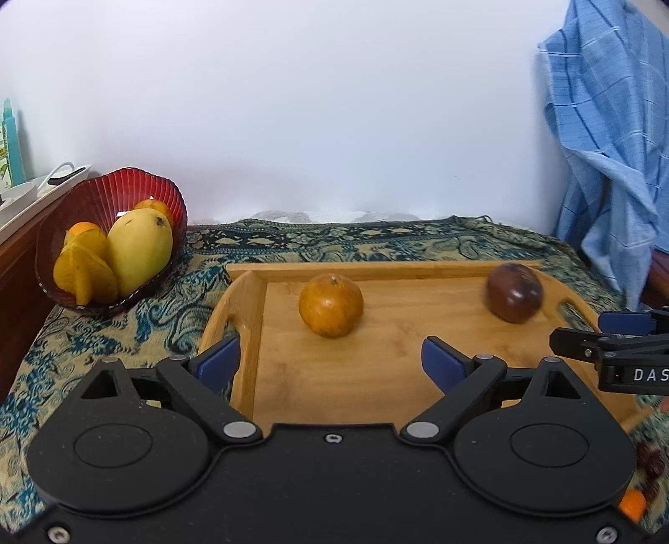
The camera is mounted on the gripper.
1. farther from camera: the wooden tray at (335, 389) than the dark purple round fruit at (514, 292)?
No
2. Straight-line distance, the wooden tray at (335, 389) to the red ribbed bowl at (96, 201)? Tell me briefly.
roughly 40.6 cm
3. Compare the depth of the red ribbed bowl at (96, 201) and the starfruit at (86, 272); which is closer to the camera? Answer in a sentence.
It's the starfruit.
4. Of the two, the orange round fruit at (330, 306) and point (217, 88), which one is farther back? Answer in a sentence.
Point (217, 88) is the farther one.
